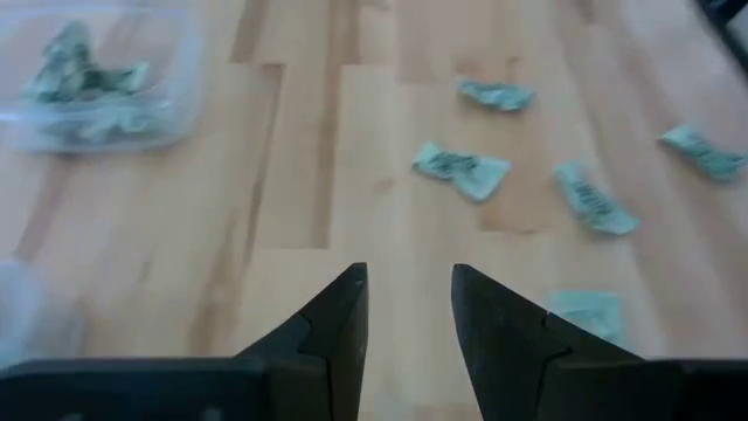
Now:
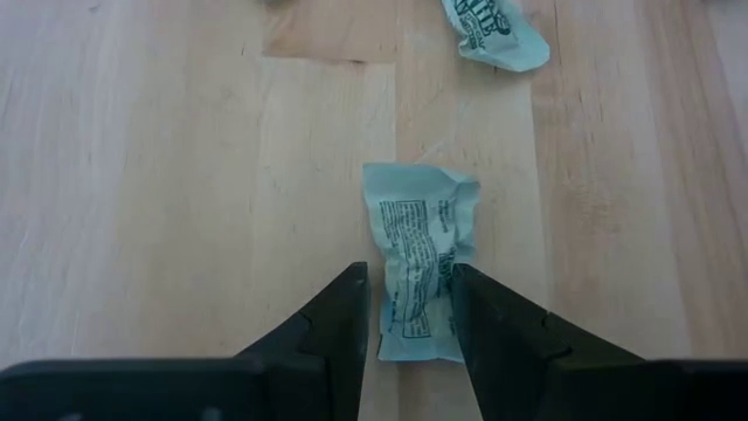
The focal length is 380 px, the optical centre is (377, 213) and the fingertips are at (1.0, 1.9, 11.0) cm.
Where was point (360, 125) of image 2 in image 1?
[538, 268]
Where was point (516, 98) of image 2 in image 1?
[621, 249]
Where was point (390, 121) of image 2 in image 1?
[553, 264]
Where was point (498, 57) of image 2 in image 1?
[607, 227]
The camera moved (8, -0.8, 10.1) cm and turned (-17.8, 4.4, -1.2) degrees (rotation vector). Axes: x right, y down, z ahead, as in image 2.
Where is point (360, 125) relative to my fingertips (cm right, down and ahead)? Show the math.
In image 1: (538, 268)
Lens distortion: small
Without the rotation = (538, 268) rotated by (17.8, -4.4, 1.2) degrees = (505, 152)
Shift in x = 505 − 360 = 145 px
Pixels from centre = 505 − 377 = 128 px
Depth = (focal length × move right − pixels from centre × move ahead) / shift = (380 × 8 − 128 × 10.1) / 145 = (3040 − 1292.8) / 145 = 1747.2 / 145 = 12.0 cm
Right of the camera = (x − centre x) × depth / focal length = (360 − 377) × 12.0 / 380 = -0.5 cm
Down from the camera = (y − centre y) × depth / focal length = (125 − 213) × 12.0 / 380 = -2.8 cm
Offset = (right, down, depth) − fingertips = (-0.5, -2.8, 12.0) − (1.0, 1.9, 11.0) = (-1.5, -4.7, 1.0) cm
Between the fingers? no
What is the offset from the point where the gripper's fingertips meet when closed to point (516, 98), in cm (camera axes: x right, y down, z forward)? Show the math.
In image 1: (621, 249)
Lens distortion: small
Without the rotation = (621, 249) rotated by (17.8, -4.4, 1.2) degrees = (586, 135)
Shift in x = 586 − 516 = 70 px
Pixels from centre = 586 − 377 = 209 px
Depth = (focal length × move right − pixels from centre × move ahead) / shift = (380 × 8 − 209 × 10.1) / 70 = (3040 − 2110.9) / 70 = 929.1 / 70 = 13.3 cm
Right of the camera = (x − centre x) × depth / focal length = (516 − 377) × 13.3 / 380 = 4.9 cm
Down from the camera = (y − centre y) × depth / focal length = (98 − 213) × 13.3 / 380 = -4.0 cm
Offset = (right, down, depth) − fingertips = (4.9, -4.0, 13.3) − (1.0, 1.9, 11.0) = (3.9, -5.9, 2.3) cm
Between the fingers? no
